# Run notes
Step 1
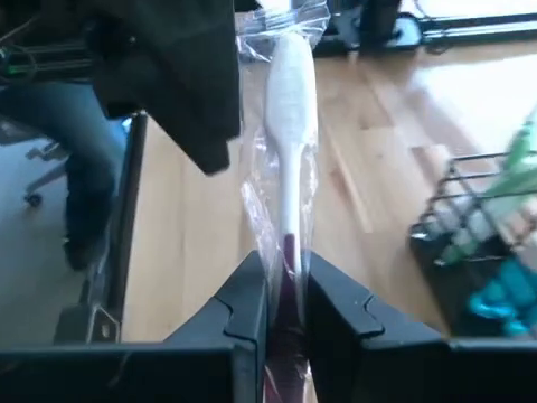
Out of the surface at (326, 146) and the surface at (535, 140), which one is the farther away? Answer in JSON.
{"answer": "surface at (326, 146)"}
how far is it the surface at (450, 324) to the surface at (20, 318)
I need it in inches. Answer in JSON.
{"answer_in": 49.0}
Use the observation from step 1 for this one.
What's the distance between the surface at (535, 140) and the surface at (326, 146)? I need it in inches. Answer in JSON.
{"answer_in": 8.5}
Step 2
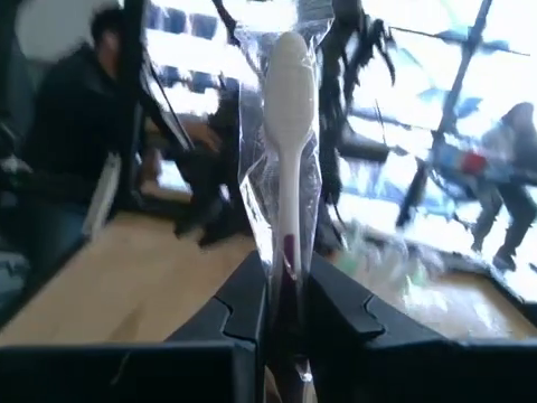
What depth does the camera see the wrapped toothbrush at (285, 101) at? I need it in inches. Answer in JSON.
{"answer_in": 3.7}
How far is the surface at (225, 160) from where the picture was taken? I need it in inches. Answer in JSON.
{"answer_in": 14.8}
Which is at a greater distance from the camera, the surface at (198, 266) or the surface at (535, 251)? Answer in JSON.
{"answer": "surface at (535, 251)"}
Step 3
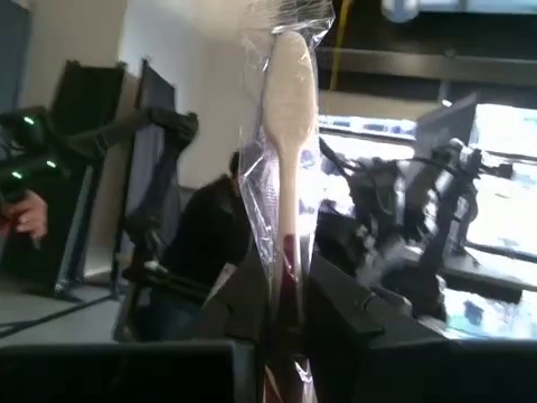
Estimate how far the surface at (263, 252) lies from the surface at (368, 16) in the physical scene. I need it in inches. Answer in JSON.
{"answer_in": 147.6}
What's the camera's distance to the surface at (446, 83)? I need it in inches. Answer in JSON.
{"answer_in": 131.1}
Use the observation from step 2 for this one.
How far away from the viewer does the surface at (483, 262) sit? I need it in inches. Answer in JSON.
{"answer_in": 29.7}
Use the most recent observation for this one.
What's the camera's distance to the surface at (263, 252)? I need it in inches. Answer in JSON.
{"answer_in": 3.6}
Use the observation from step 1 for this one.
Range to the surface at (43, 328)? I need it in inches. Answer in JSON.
{"answer_in": 42.1}
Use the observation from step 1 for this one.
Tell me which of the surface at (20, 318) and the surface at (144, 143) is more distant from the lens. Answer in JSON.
{"answer": "surface at (20, 318)"}
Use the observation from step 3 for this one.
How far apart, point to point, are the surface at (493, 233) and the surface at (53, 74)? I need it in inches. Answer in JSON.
{"answer_in": 142.7}
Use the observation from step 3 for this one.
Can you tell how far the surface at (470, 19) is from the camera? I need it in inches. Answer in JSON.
{"answer_in": 123.8}
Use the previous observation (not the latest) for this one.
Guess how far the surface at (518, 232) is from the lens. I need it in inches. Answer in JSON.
{"answer_in": 120.5}
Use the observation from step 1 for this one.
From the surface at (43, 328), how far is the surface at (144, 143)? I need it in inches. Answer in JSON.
{"answer_in": 37.5}
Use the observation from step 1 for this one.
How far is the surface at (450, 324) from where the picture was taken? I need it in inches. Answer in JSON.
{"answer_in": 11.5}
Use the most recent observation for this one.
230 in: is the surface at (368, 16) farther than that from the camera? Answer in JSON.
{"answer": false}
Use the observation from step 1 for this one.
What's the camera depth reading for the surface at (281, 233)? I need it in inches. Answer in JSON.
{"answer_in": 3.5}
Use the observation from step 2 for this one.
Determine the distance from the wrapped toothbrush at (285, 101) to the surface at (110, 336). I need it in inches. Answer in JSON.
{"answer_in": 15.0}
